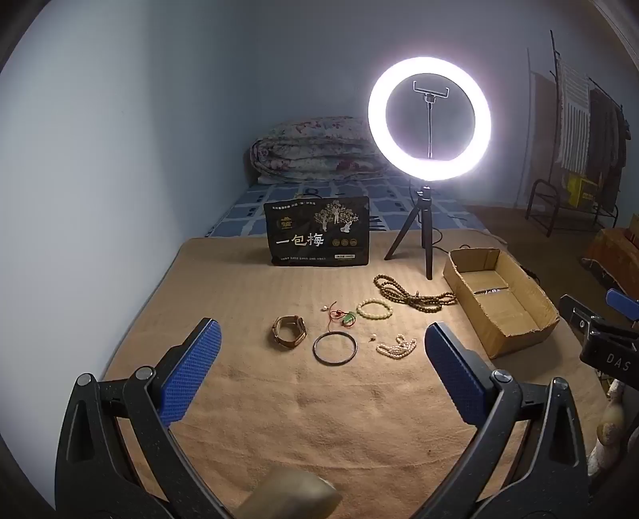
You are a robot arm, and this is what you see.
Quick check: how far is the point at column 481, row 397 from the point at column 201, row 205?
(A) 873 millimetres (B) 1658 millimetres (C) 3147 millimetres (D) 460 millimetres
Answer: (A)
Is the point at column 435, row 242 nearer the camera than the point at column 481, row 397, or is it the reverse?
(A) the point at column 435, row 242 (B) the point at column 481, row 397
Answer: (B)
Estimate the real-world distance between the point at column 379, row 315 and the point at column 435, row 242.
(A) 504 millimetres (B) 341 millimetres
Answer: (B)
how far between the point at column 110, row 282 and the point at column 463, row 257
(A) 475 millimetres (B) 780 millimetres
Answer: (B)
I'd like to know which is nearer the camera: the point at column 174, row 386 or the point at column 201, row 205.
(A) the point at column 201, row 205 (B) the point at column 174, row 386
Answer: (B)
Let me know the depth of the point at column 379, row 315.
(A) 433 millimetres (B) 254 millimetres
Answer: (A)
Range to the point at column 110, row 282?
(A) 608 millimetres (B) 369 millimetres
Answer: (B)
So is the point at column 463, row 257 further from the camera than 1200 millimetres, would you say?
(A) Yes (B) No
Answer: (B)
